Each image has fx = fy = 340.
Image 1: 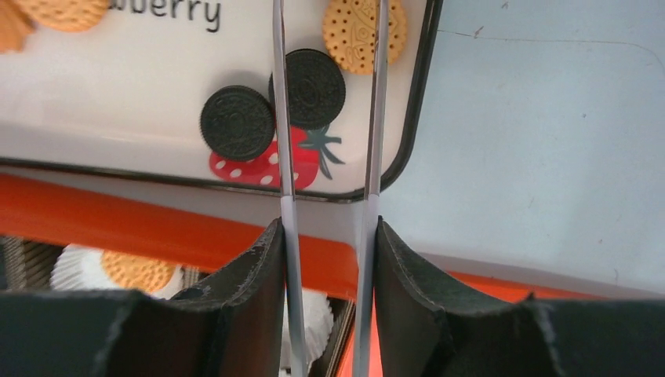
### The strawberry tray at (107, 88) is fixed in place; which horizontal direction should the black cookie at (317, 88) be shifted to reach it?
Left.

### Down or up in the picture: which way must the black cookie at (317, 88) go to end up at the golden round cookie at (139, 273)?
Down.

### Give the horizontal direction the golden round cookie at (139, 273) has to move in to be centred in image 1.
Right.

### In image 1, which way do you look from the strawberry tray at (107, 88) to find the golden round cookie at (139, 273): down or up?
Down.

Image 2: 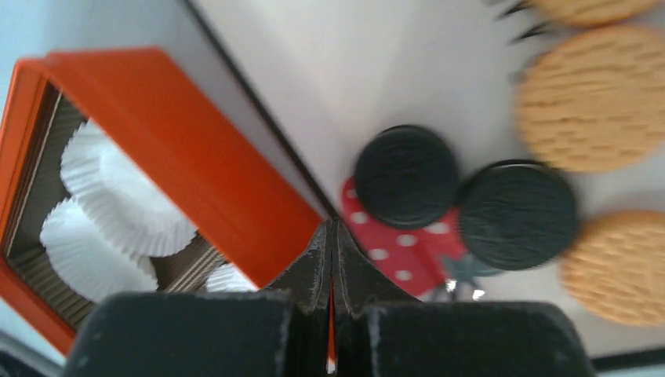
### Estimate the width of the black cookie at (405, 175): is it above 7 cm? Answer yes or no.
No.

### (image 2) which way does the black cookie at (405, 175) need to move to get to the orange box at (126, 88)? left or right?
Left.

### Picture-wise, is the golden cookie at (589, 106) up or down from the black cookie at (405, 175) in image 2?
Up.

